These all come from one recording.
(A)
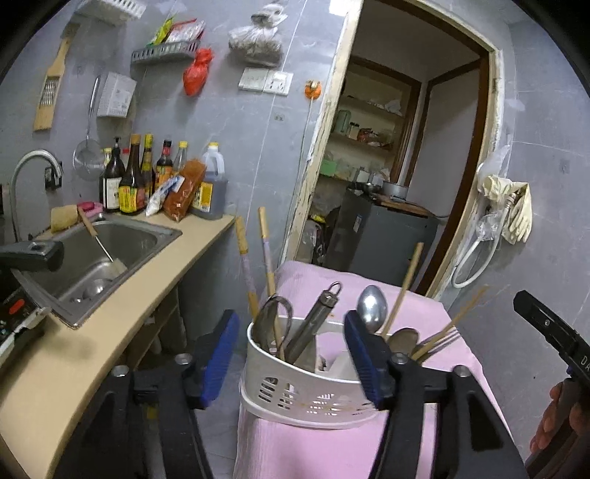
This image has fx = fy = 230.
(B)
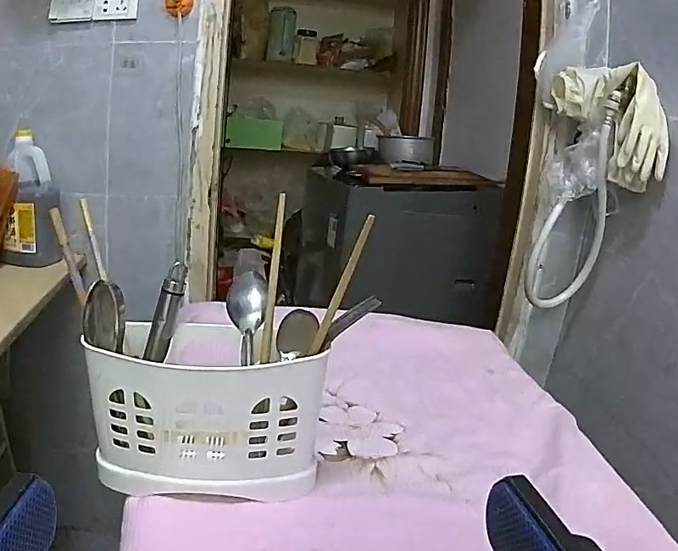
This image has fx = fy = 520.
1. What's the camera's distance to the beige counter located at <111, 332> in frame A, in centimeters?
Maybe 24.7 centimeters.
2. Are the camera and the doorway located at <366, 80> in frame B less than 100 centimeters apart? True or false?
False.
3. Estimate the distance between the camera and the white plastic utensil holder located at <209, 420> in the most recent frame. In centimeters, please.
I'd say 35.7 centimeters.
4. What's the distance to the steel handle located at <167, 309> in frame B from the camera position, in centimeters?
Looks like 38.7 centimeters.
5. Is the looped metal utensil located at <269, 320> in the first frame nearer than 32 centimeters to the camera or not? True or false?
True.
